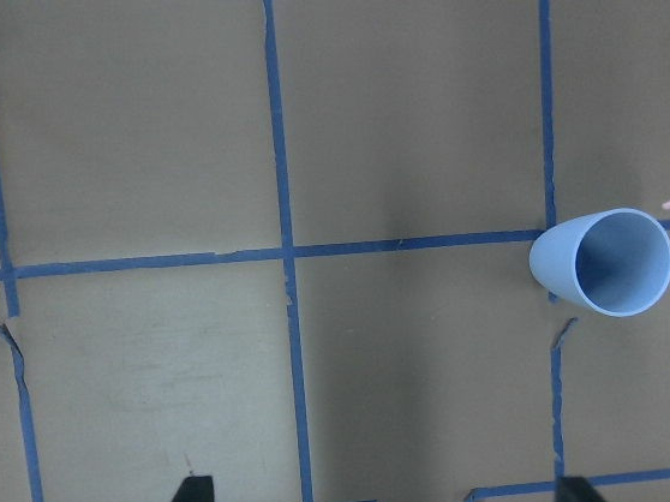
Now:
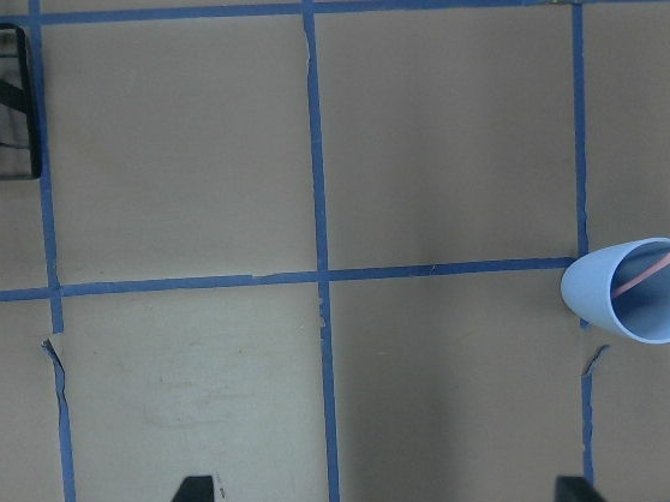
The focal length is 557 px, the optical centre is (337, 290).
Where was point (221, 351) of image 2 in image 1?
[185, 332]
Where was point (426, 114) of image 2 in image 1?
[391, 83]
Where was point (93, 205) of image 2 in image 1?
[44, 183]
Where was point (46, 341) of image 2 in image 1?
[1, 325]
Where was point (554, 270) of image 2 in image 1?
[522, 243]
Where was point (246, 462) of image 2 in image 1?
[215, 444]
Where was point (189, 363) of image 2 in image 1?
[152, 345]
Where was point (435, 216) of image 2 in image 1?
[402, 190]
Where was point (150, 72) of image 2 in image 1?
[100, 41]
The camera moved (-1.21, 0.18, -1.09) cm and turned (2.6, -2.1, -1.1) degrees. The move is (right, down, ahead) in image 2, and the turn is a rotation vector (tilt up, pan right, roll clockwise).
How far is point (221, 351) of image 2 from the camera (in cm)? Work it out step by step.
Match in image 1: (185, 332)
Lens distortion: small
Corrected for the turn = (185, 332) rotated by (-2.6, 2.1, 1.1) degrees = (205, 354)
Shift in x = 205 - 221 = -16 px
Pixels from centre = 205 - 337 = -132 px
Depth = (focal length × move right - pixels from centre × move ahead) / shift = (557 × (-1.21) - (-132) × (-1.09)) / (-16) = (-673.97 - 143.88) / (-16) = -817.85 / (-16) = 51.1 cm
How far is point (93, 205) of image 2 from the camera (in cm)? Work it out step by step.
Match in image 1: (44, 183)
Lens distortion: small
Corrected for the turn = (44, 183) rotated by (-2.6, 2.1, 1.1) degrees = (74, 205)
Shift in x = 74 - 93 = -19 px
Pixels from centre = 74 - 337 = -263 px
Depth = (focal length × move right - pixels from centre × move ahead) / shift = (557 × (-1.21) - (-263) × (-1.09)) / (-19) = (-673.97 - 286.67) / (-19) = -960.64 / (-19) = 50.6 cm
